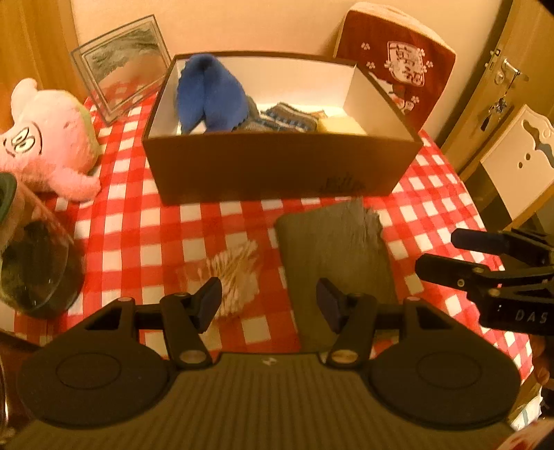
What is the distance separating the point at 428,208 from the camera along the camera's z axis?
0.38 metres

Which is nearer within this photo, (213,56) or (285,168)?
(285,168)

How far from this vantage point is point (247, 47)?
539 millimetres

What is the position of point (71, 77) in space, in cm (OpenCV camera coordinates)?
(-44.8, -32.2, 38.7)

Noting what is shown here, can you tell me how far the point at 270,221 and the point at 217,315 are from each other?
0.14m

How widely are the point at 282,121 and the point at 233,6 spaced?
1.140 feet

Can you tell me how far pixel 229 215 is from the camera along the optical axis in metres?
0.33

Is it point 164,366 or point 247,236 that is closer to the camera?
point 164,366

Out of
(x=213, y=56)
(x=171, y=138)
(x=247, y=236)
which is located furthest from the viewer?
(x=213, y=56)

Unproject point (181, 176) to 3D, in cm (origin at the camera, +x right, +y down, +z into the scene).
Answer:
(-10.3, -5.1, 28.8)

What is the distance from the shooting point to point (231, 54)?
379mm

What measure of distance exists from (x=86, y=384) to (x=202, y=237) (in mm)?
277

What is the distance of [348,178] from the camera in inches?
13.02

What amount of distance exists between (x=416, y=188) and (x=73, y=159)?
1.788 feet

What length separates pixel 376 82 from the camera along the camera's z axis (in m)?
0.37

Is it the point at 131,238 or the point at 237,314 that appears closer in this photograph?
the point at 237,314

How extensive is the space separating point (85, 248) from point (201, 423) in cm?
33.7

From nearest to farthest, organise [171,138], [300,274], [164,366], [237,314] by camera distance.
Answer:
[164,366], [171,138], [237,314], [300,274]

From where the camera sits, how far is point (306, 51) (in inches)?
22.55

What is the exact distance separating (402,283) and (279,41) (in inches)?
23.65

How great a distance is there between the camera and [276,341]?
0.25m

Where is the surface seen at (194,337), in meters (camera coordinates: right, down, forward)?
(-0.022, 0.035, 0.070)

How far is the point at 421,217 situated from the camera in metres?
0.37
